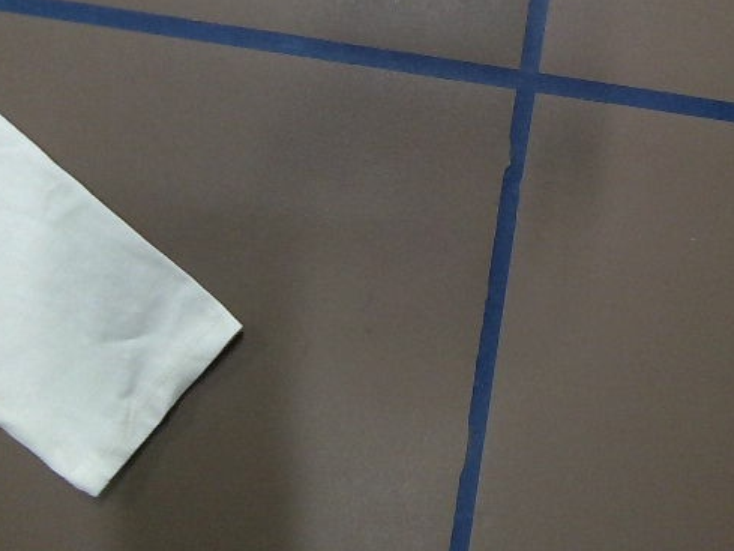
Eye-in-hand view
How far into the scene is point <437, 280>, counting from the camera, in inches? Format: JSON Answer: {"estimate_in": 14.0}
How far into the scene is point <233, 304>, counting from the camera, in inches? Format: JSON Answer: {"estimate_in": 14.2}
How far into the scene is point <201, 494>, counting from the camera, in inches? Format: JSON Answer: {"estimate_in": 14.3}
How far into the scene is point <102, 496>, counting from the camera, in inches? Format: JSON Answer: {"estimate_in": 14.4}
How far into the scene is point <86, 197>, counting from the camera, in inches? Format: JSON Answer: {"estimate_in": 14.0}
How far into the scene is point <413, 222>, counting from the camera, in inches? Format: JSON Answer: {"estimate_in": 14.0}
